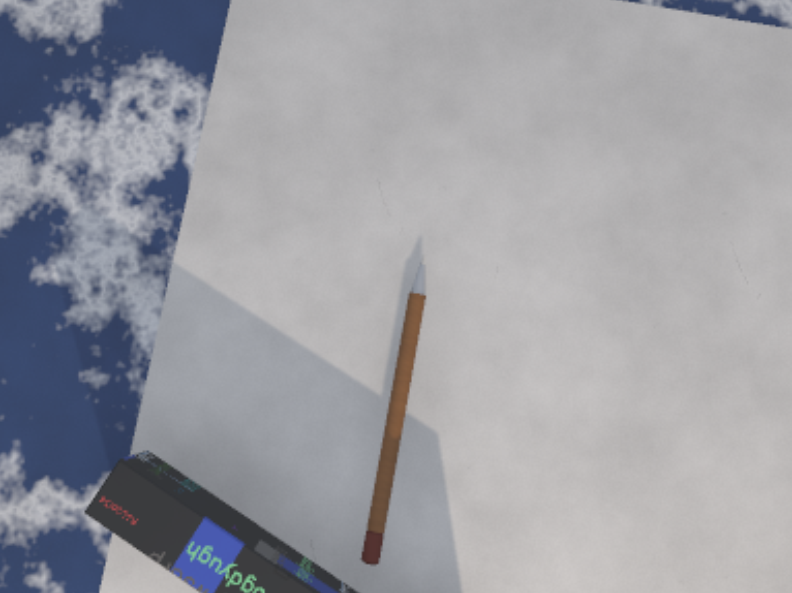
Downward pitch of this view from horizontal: 83 deg
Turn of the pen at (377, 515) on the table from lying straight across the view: 80 deg
